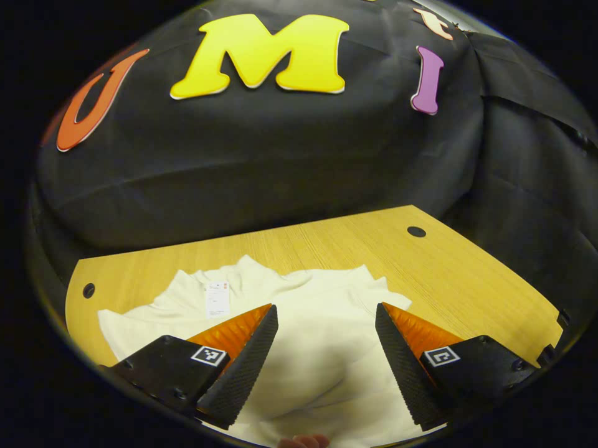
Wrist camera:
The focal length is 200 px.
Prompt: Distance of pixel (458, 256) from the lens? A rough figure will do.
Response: Around 35 cm

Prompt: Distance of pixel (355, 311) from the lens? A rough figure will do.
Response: Around 24 cm

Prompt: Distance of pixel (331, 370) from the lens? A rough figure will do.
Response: Around 16 cm

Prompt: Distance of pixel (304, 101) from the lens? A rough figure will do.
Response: Around 34 cm

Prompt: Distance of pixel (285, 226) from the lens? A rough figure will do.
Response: Around 49 cm

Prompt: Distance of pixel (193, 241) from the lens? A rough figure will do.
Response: Around 43 cm

